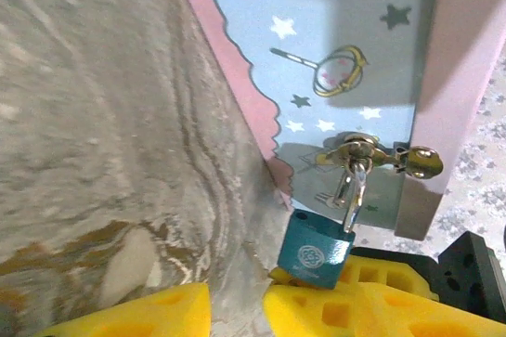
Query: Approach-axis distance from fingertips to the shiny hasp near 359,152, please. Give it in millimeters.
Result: The gripper's remaining advance to be level with the shiny hasp near 359,152 is 55 millimeters.
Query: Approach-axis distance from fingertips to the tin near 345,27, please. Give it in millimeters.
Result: The gripper's remaining advance to be level with the tin near 345,27 is 30 millimeters.
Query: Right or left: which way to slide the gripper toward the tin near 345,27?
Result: With respect to the fingers, the tin near 345,27 is located on the right.
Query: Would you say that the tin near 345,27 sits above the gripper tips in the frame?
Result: Yes.
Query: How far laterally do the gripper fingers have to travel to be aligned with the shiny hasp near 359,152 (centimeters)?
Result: The TCP must translate sideways to align with the shiny hasp near 359,152, by 3.1 centimeters to the right.
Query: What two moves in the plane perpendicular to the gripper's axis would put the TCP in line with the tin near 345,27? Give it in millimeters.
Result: To center the tin near 345,27 on the tool axis, the gripper moves 17 millimeters to the right and 63 millimeters up.
